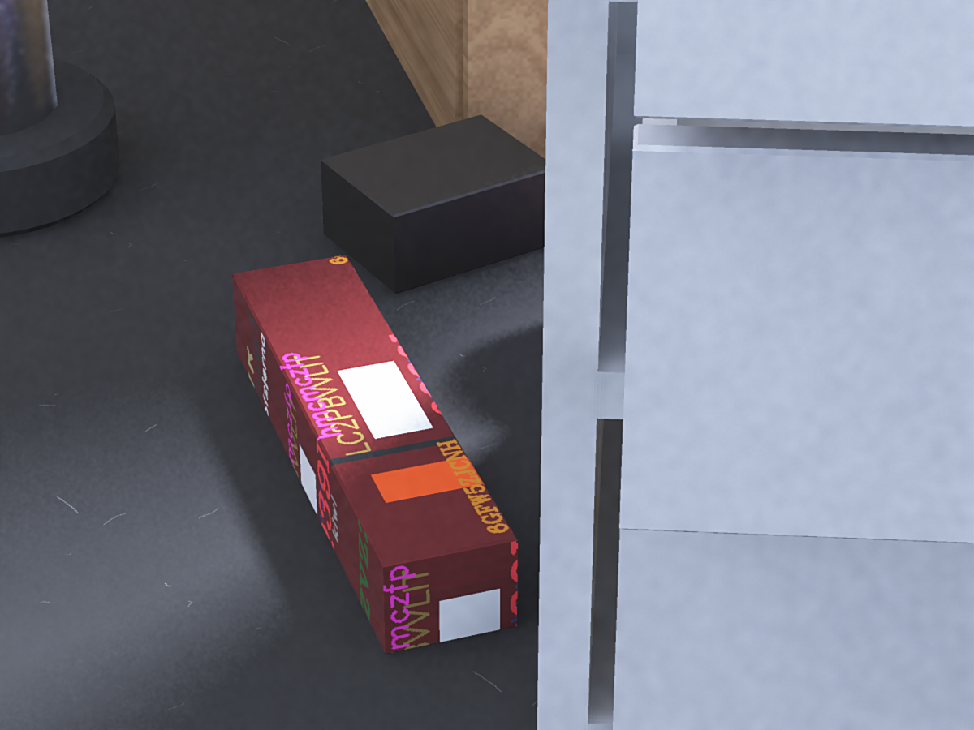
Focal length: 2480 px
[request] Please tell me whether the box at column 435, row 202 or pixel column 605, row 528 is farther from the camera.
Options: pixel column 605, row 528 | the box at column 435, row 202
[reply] the box at column 435, row 202
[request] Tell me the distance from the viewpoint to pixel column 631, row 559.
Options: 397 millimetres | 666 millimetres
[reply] 666 millimetres
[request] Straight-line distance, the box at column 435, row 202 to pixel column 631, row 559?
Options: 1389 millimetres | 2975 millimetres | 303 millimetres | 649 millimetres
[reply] 303 millimetres
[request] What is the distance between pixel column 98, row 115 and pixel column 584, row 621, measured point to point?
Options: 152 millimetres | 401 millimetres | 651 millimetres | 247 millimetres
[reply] 401 millimetres
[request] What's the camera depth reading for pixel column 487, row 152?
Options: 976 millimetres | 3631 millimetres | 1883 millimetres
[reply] 976 millimetres
